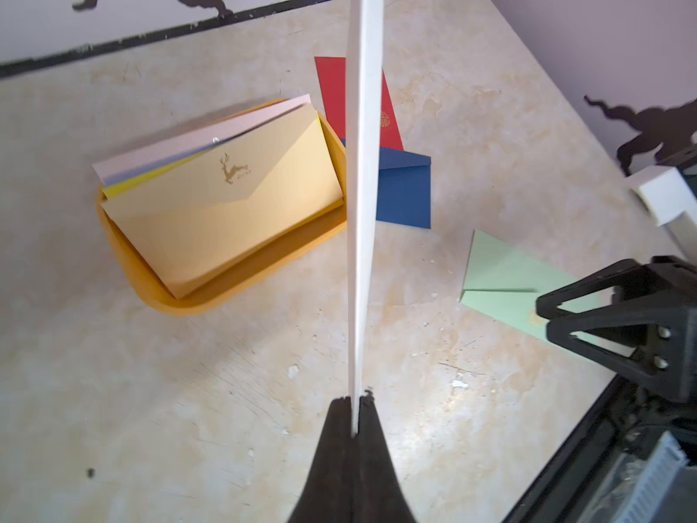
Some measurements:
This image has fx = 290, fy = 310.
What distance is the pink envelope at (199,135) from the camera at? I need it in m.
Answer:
~0.286 meters
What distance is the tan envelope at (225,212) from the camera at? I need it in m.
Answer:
~0.293 meters
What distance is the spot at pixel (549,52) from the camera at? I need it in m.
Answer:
~0.601 meters
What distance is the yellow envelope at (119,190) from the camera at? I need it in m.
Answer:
~0.259 meters
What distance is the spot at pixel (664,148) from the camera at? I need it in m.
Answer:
~0.539 meters
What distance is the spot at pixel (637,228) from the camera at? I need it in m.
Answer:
~0.516 meters
